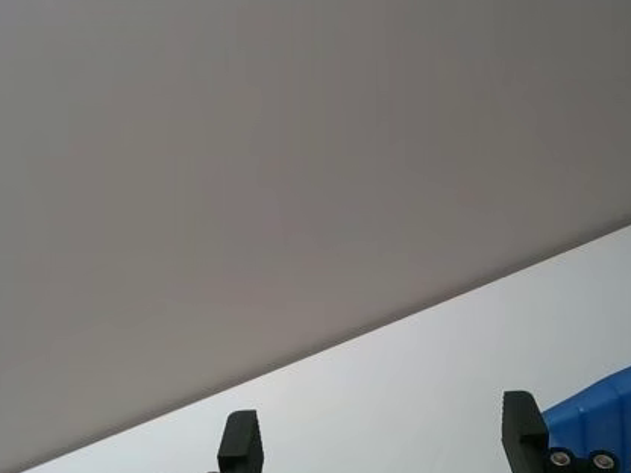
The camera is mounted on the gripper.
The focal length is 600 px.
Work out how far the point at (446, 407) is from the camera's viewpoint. Approx. 39.4 centimeters.
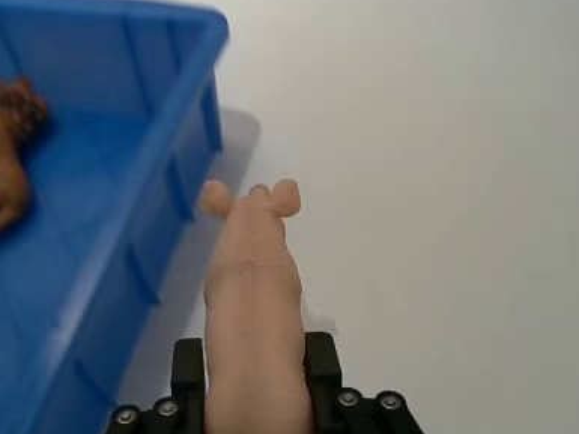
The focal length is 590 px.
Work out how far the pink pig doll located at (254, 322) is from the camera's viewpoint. Approx. 15.9 centimeters.
